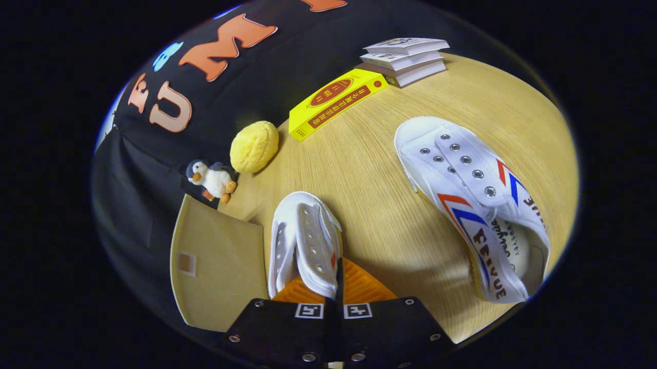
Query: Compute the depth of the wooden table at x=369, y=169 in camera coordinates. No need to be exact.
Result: About 0.22 meters from the camera.
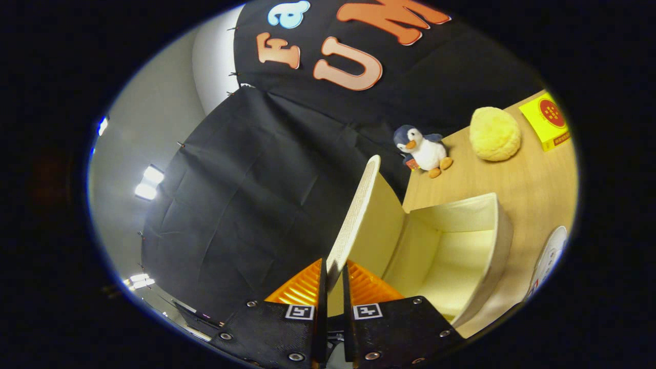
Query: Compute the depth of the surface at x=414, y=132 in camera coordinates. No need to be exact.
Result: About 0.46 meters from the camera.
